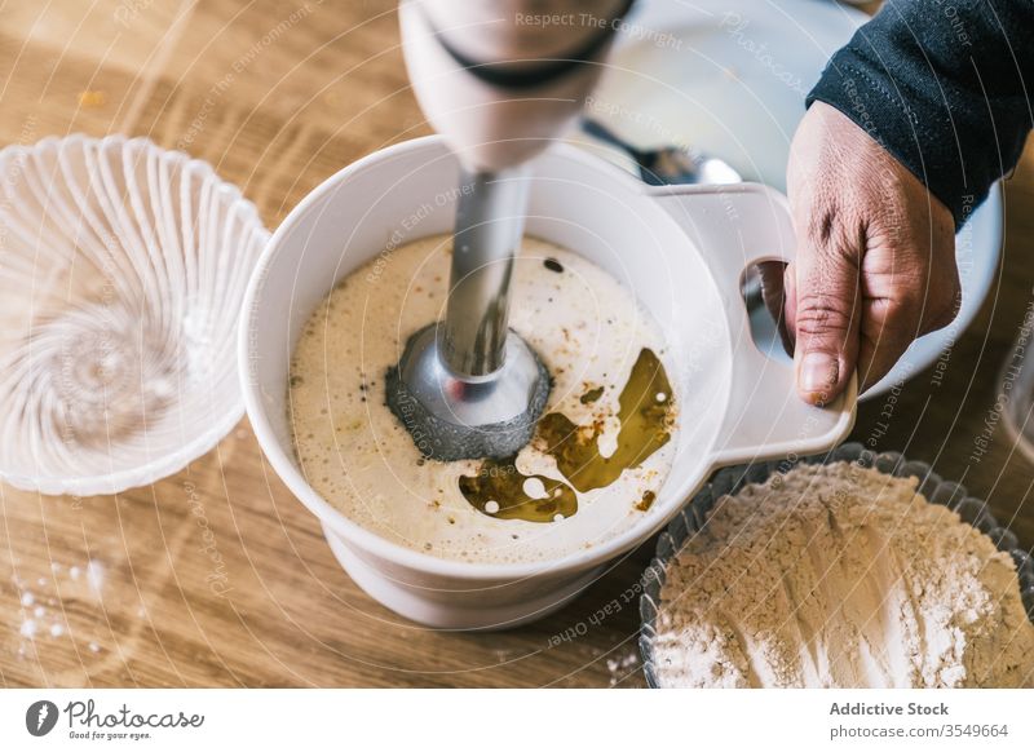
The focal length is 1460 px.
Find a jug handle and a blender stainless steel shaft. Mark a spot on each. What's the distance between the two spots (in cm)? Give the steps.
Jug handle: pixel (755, 372), depth ≈ 57.8 cm
Blender stainless steel shaft: pixel (473, 339), depth ≈ 57.8 cm
Difference in the image plane ≈ 11.3 cm
Depth difference = 57.8 - 57.8 = 0.0 cm
Distance = √(difference in the image plane² + depth difference²) = √(11.3² + 0.0²) = 11.3 cm
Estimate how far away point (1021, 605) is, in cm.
64.1
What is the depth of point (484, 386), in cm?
59.6
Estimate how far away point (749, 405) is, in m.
0.57
